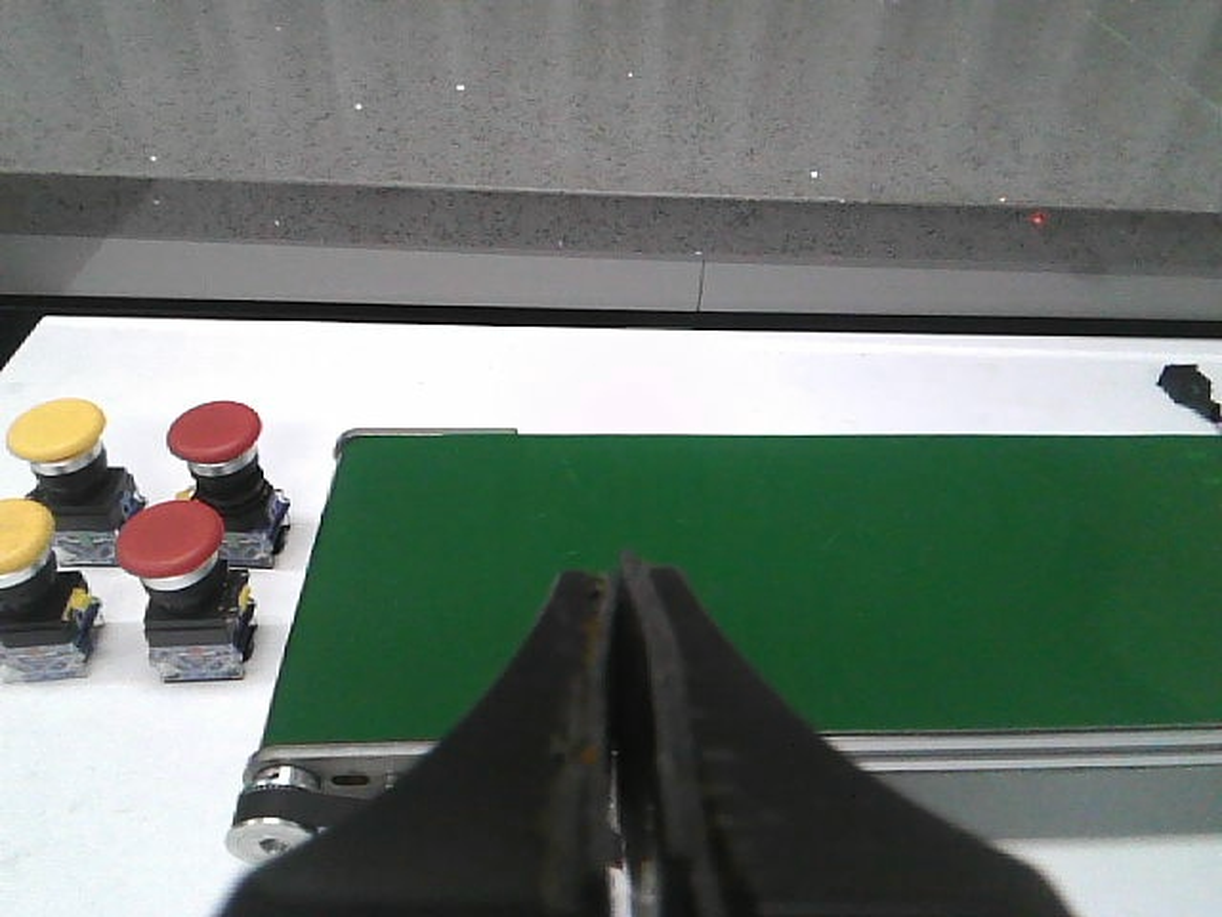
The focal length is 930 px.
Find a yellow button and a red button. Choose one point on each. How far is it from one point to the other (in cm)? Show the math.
Yellow button: pixel (62, 428), depth ≈ 39.9 cm
Red button: pixel (214, 430), depth ≈ 40.3 cm
Difference in the image plane ≈ 6.2 cm
Depth difference = 40.3 - 39.9 = 0.4 cm
Total distance = √(difference in the image plane² + depth difference²) = √(6.2² + 0.4²) = 6.2 cm
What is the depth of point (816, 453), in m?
0.414
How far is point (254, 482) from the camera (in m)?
0.420
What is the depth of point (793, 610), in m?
0.347
